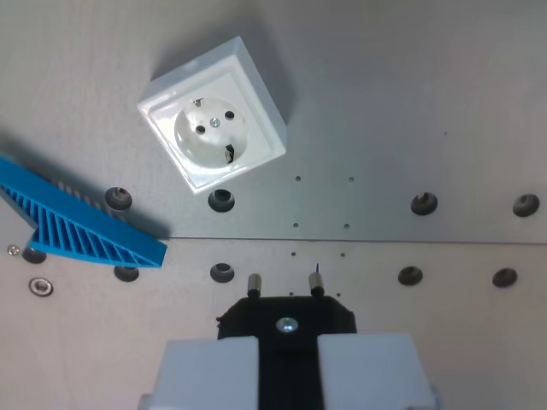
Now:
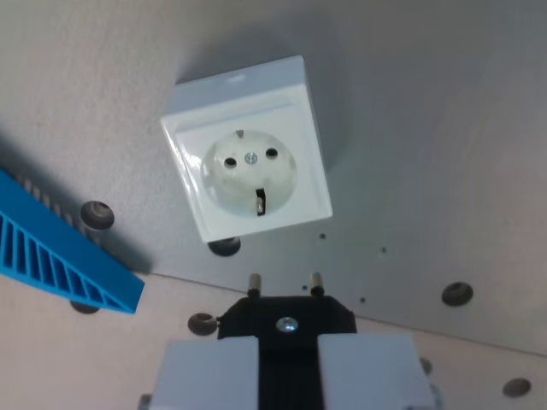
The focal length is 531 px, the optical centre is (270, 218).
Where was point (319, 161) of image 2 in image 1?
[261, 110]
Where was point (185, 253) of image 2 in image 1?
[192, 215]
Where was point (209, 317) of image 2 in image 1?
[228, 267]
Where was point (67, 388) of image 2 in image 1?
[130, 349]
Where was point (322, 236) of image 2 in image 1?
[297, 178]
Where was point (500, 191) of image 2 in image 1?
[431, 108]
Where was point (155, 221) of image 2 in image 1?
[163, 194]
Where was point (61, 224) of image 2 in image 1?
[92, 209]
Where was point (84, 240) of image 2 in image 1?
[112, 219]
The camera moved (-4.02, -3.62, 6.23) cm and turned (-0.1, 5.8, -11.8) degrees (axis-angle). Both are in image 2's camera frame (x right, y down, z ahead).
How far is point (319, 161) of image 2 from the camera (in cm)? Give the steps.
In image 1: (261, 110)
Lens distortion: small
With the camera's turn undone = (261, 110) rotated by (0.1, -5.8, 11.8) degrees = (230, 103)
Disparity in x = 230 - 319 = -89 px
Pixels from centre = 230 - 270 = -40 px
Depth = (focal length * move right - pixels from centre * move ahead) / disparity = (531 * (-4.02) - (-40) * 6.23) / (-89) = (-2134.62 - (-249.2)) / (-89) = -1885.42 / (-89) = 21.2 cm
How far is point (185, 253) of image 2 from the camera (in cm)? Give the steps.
In image 1: (192, 215)
Lens distortion: small
With the camera's turn undone = (192, 215) rotated by (0.1, -5.8, 11.8) degrees = (139, 192)
Disparity in y = 192 - 253 = -61 px
Pixels from centre = 192 - 218 = -26 px
Depth = (focal length * move down - pixels from centre * move ahead) / disparity = (531 * (-3.62) - (-26) * 6.23) / (-61) = (-1922.22 - (-161.98)) / (-61) = -1760.24 / (-61) = 28.9 cm
